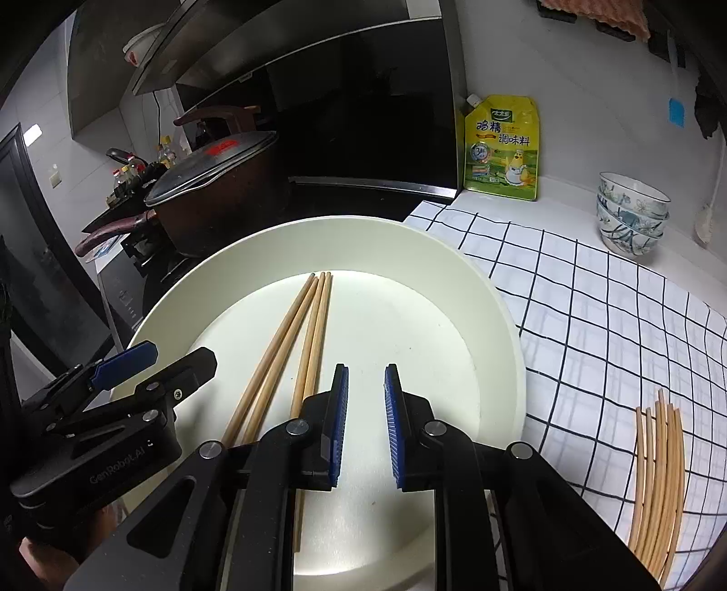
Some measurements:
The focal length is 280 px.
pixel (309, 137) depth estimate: 0.477 meters.
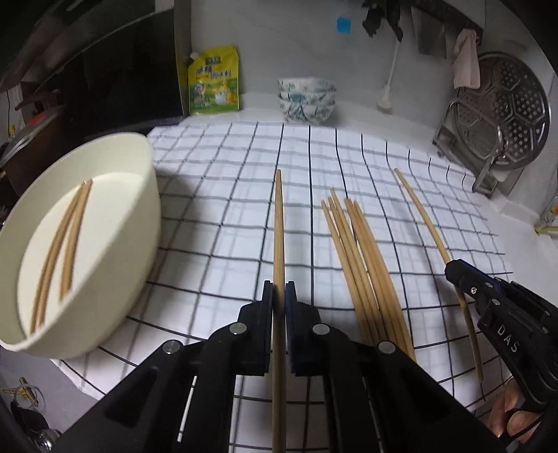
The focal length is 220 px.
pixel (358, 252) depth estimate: 0.197 meters.
